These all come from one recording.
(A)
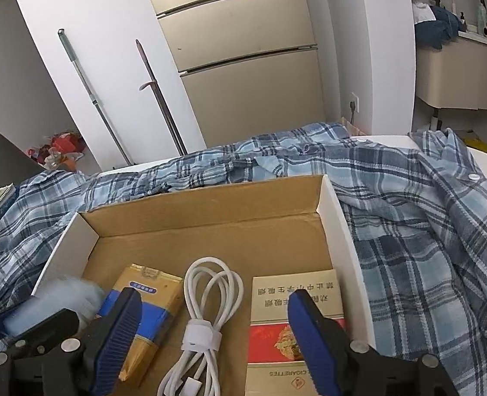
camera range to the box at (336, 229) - 17.6 centimetres
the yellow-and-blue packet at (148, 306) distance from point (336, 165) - 21.4 centimetres
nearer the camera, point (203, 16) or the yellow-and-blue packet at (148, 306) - the yellow-and-blue packet at (148, 306)
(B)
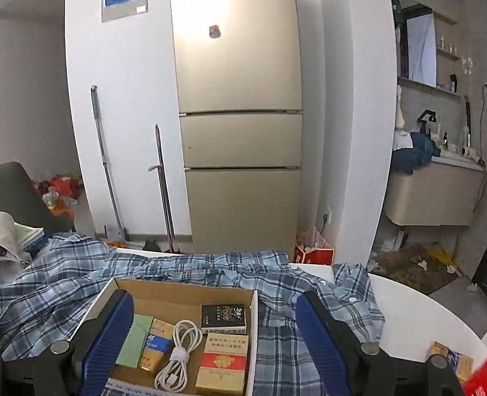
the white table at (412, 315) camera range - 36.6 centimetres
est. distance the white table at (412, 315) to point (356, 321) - 14.8 centimetres
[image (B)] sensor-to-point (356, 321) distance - 32.4 centimetres
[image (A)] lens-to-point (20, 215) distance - 29.7 centimetres
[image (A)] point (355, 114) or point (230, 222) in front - point (230, 222)
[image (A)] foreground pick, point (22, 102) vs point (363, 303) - point (363, 303)
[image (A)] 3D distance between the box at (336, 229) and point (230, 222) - 9.7 centimetres
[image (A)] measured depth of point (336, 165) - 25.9 centimetres
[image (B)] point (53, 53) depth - 246.5 centimetres
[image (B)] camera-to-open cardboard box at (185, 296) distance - 39.7 centimetres
